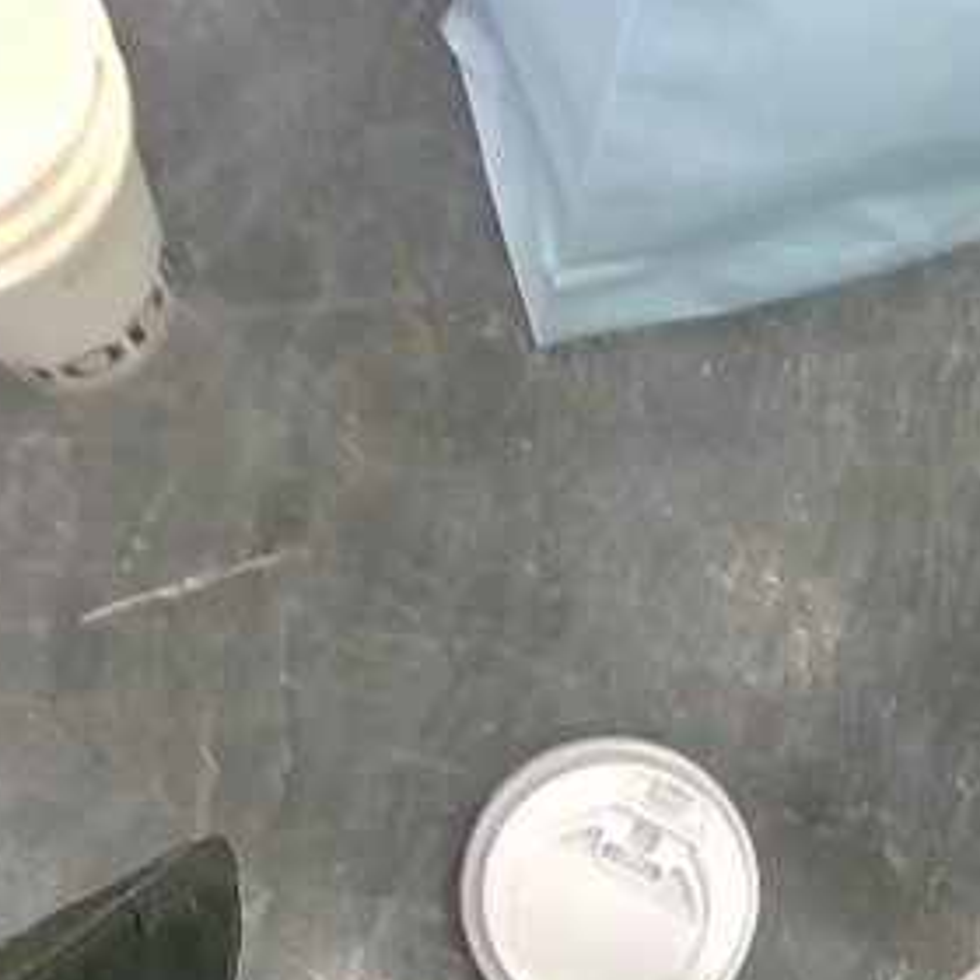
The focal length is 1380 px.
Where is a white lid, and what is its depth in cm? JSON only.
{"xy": [610, 862], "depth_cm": 40.3}
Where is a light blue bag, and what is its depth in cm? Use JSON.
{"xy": [768, 75], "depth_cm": 27.5}
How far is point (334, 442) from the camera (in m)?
0.425
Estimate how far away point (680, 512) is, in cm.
43.5
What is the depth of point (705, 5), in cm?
25.2
